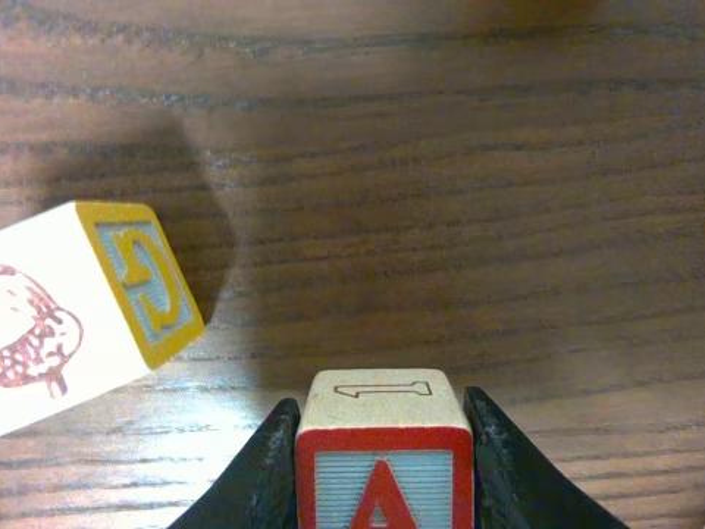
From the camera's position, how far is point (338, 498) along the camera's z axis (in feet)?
0.26

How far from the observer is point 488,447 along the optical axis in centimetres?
7.4

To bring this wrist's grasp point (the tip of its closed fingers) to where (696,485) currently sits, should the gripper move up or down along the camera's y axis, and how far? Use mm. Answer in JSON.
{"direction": "down", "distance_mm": 18}

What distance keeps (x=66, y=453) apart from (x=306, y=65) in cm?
10.2

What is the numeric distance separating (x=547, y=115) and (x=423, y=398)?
0.07 meters

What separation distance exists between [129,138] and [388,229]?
0.194 feet

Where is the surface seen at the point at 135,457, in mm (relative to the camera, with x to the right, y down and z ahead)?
(-49, 44, 110)

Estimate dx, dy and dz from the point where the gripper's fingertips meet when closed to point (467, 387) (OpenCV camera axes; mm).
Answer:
(22, -8, 9)

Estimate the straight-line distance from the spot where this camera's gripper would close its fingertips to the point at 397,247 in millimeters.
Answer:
40

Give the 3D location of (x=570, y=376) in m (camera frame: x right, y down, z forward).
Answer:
(0.050, 0.026, 0.108)

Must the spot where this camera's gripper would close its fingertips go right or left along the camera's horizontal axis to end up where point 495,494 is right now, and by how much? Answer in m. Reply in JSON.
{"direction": "right", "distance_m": 0.018}

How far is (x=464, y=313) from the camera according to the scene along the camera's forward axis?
10.7 centimetres

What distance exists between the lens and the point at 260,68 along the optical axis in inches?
4.03

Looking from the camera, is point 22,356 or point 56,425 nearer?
point 22,356

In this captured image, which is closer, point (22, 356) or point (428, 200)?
point (22, 356)

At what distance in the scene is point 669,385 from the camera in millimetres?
108

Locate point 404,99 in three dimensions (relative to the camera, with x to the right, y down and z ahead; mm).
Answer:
(11, -36, 103)

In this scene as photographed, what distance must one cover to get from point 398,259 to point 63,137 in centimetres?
7.7

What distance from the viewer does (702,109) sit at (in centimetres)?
10.2

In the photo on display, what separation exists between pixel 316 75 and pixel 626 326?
0.09m

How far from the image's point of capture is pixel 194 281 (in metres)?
0.11

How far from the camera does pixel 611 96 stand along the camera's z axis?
10.2cm

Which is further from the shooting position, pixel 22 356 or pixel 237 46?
pixel 237 46

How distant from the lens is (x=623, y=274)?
0.347 ft

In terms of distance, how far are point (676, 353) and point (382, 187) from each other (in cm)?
7.8
